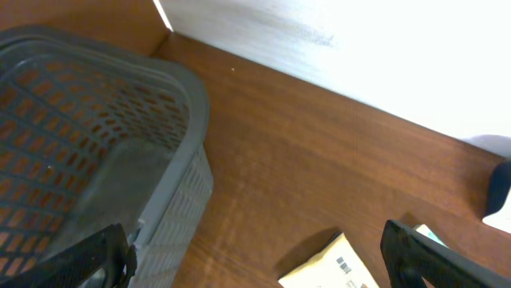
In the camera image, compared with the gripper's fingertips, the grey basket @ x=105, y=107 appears higher.
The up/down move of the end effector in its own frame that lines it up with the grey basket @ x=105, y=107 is 63 mm down.
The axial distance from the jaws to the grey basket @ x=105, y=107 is 348 mm.
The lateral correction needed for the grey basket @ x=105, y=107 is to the left.
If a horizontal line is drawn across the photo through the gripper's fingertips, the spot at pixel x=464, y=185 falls above it.
